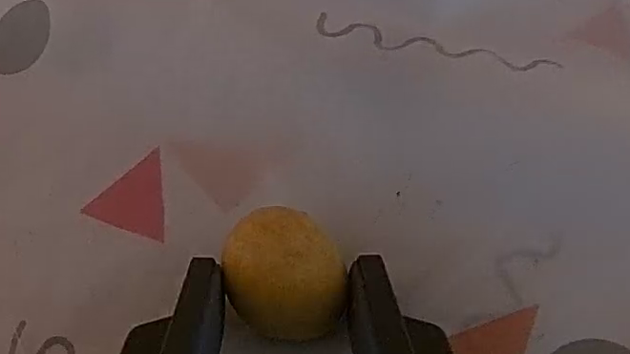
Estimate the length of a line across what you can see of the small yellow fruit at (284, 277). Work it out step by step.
Real span ≈ 2.9 cm
Edges: (273, 207), (295, 340)
Span in the image = √((295 - 273)² + (340 - 207)²) = 135 px
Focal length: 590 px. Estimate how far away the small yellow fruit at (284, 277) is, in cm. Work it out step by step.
Depth = focal length × real span / span in the image = 590 × 2.9 / 135 = 12.7 cm
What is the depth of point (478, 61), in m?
0.16
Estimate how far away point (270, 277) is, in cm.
11.5
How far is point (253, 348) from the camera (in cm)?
11.9
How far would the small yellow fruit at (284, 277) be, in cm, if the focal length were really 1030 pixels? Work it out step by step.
Depth = focal length × real span / span in the image = 1030 × 2.9 / 135 = 22.1 cm
